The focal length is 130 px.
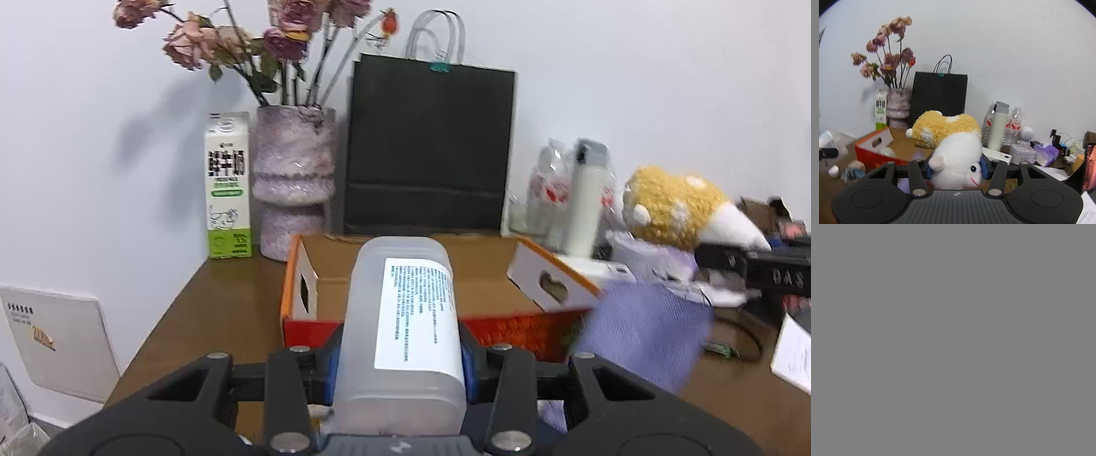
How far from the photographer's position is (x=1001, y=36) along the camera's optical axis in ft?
1.783

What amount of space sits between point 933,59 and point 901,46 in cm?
22.9

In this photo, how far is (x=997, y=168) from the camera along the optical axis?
8.4cm

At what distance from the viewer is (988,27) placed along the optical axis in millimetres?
540

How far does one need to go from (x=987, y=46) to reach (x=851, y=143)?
817mm

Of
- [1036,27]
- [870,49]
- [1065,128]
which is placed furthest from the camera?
[1065,128]

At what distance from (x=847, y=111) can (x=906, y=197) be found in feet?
3.688

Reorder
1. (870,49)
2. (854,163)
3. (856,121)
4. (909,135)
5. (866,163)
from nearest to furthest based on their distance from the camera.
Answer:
1. (909,135)
2. (854,163)
3. (866,163)
4. (870,49)
5. (856,121)

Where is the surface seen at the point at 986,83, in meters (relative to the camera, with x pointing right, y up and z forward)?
(0.142, 0.208, 0.618)

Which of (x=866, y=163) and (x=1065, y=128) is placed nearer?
(x=866, y=163)

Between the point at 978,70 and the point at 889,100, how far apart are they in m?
0.467

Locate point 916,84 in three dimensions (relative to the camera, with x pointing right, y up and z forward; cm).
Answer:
(-19.0, 18.4, 55.2)

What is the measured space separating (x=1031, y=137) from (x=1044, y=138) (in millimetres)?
159

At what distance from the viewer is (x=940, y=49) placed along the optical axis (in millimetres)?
596

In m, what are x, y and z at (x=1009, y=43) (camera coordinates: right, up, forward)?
(0.279, 0.433, 0.550)

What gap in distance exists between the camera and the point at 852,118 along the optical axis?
75.8 centimetres

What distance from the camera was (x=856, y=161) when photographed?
0.933 ft

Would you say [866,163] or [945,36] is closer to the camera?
[866,163]

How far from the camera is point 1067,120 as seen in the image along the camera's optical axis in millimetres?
603

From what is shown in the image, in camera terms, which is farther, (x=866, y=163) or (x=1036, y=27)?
(x=1036, y=27)

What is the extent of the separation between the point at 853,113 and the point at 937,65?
73.9 centimetres

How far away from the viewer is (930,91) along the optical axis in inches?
21.87

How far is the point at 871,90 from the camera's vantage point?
69.0 centimetres
